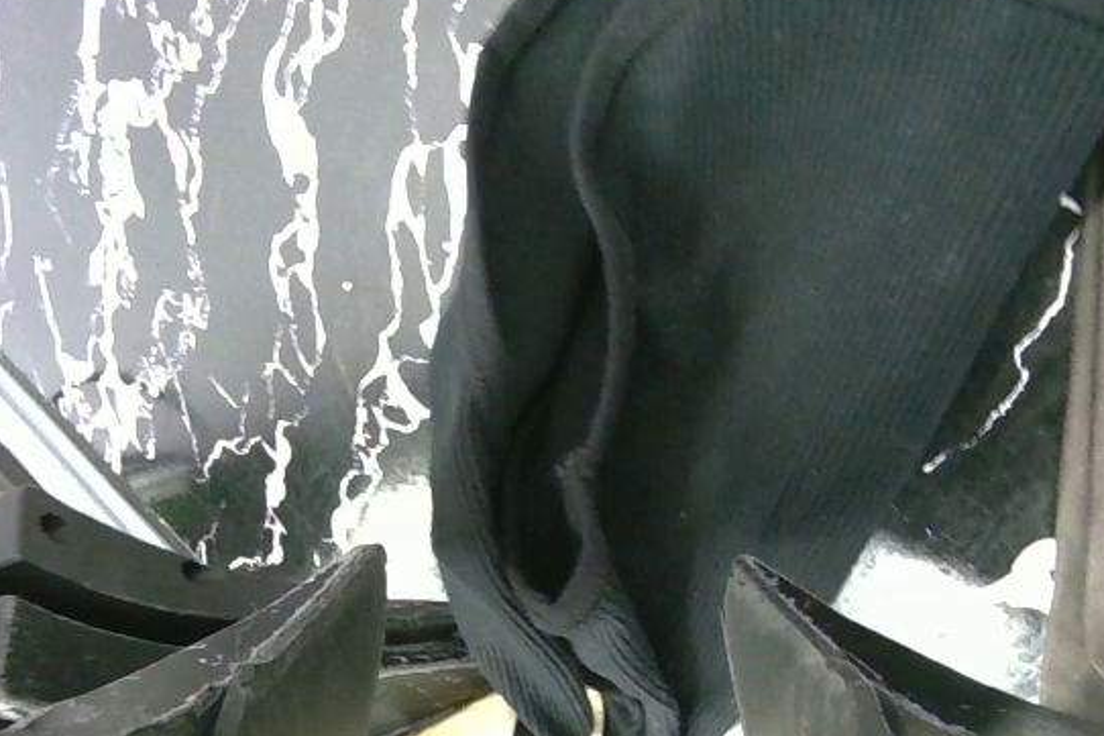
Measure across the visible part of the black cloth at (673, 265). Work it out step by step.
Physical size ~ 10.0 cm
Endpoints: (468, 144), (938, 423)
Size in pixels = sqrt((938 - 468)**2 + (423 - 144)**2) = 547 px
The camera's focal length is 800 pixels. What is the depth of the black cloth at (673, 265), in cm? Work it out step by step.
Distance = focal length * physical size / size in pixels = 800 * 10.0 / 547 = 14.6 cm
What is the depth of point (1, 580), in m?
0.15
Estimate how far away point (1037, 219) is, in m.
0.12
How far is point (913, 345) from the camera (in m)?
0.14
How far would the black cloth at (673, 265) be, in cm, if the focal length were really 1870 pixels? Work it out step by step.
Distance = focal length * physical size / size in pixels = 1870 * 10.0 / 547 = 34.2 cm
